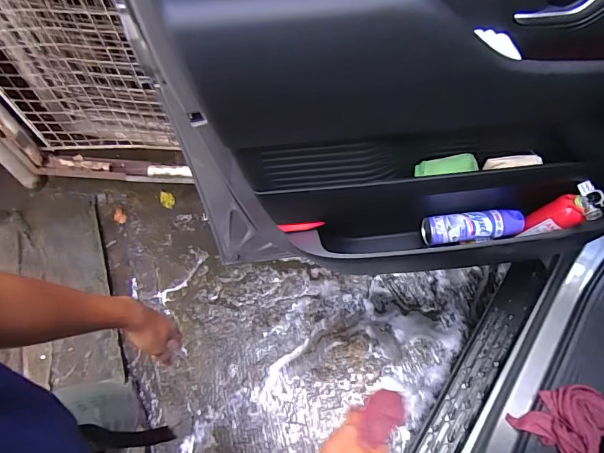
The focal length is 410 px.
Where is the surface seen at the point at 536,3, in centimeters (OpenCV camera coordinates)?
(30.2, -28.7, 53.0)

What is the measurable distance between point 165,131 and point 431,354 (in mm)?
1268

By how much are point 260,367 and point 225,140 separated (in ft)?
3.067

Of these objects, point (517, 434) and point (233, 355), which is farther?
point (233, 355)

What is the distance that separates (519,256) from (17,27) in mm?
1591

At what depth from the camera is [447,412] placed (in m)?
1.080

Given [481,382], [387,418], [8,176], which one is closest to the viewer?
[387,418]

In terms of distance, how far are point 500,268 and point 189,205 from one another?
1207mm

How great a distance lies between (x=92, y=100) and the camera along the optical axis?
1.490 m

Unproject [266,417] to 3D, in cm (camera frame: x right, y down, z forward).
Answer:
(-11.0, 59.6, 128.6)

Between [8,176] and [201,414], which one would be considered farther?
[8,176]

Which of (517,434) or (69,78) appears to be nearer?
(517,434)

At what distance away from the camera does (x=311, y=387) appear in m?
1.320

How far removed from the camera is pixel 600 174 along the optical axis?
819 millimetres

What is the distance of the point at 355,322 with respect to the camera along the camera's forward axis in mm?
1404

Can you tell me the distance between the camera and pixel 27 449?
0.936 feet

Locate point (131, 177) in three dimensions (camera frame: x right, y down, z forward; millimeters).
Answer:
(-679, -195, 1635)

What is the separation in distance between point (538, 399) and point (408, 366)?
42.9 centimetres

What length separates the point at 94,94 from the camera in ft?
4.826

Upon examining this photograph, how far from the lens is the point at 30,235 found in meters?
1.664

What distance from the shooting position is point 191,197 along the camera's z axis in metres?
1.689

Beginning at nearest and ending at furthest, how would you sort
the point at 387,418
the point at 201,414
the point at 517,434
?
the point at 387,418 → the point at 517,434 → the point at 201,414

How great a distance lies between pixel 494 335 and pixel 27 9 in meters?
1.661
